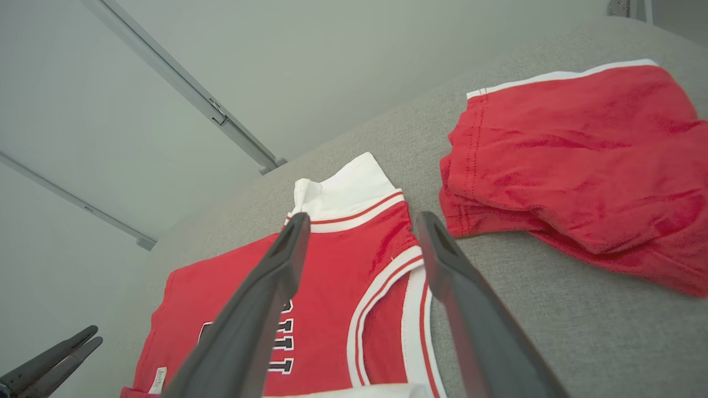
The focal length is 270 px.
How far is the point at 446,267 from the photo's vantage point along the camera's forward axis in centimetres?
8.3

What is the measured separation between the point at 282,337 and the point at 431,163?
221mm

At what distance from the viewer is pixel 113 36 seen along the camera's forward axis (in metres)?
0.576

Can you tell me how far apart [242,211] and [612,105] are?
482 millimetres

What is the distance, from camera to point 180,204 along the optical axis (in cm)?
103.9

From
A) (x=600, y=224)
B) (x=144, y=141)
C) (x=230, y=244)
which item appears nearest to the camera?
(x=600, y=224)

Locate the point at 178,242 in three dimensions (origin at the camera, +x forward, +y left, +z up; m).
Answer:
(0.586, 0.380, -0.100)

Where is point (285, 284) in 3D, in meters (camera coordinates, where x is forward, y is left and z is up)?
(0.081, 0.020, -0.026)

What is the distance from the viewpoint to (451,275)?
0.080 metres

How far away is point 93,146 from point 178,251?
583 mm

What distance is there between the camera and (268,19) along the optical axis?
0.551 meters

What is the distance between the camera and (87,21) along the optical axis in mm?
551

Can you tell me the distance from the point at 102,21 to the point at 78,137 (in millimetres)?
424

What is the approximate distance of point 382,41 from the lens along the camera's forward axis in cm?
56.3

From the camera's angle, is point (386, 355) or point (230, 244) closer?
point (386, 355)

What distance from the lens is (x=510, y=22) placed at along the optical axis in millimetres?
509

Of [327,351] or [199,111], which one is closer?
[327,351]

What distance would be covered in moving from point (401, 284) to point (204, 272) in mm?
327

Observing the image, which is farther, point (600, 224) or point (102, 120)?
point (102, 120)

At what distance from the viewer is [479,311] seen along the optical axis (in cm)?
7.0

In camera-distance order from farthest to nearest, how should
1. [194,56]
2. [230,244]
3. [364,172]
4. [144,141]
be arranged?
[144,141]
[194,56]
[230,244]
[364,172]

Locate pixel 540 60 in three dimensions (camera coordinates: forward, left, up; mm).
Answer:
(288, -201, 147)

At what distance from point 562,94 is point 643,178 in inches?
3.19
